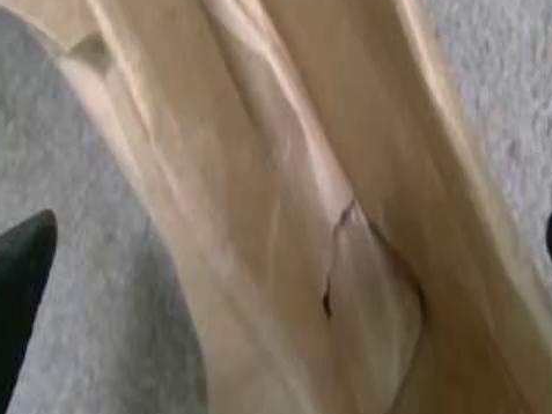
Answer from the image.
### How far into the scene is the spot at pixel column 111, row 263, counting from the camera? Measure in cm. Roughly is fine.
Approximately 16 centimetres.

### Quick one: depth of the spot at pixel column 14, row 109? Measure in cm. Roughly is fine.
Approximately 16 centimetres.

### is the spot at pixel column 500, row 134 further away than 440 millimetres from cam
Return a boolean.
False

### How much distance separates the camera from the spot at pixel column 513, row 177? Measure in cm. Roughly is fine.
Approximately 18 centimetres.

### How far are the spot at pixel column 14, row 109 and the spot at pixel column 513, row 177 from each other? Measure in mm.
Approximately 154 millimetres.

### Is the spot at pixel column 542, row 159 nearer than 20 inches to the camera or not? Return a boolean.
True

